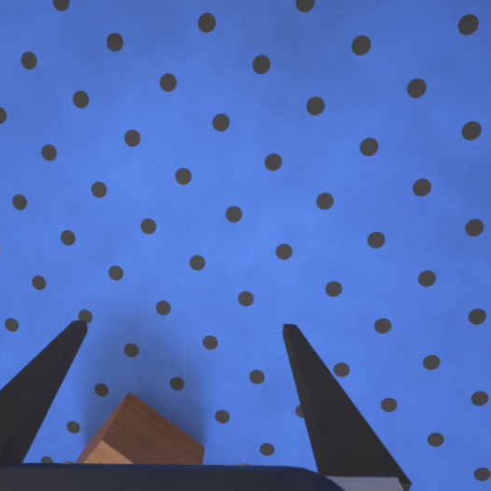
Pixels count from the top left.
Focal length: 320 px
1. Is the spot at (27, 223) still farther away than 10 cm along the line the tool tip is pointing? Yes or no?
No
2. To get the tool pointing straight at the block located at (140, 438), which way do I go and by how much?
Left by 2.8 cm, down by 8.0 cm
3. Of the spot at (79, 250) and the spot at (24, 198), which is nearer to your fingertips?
The spot at (79, 250)
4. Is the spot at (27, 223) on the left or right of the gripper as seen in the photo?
Left
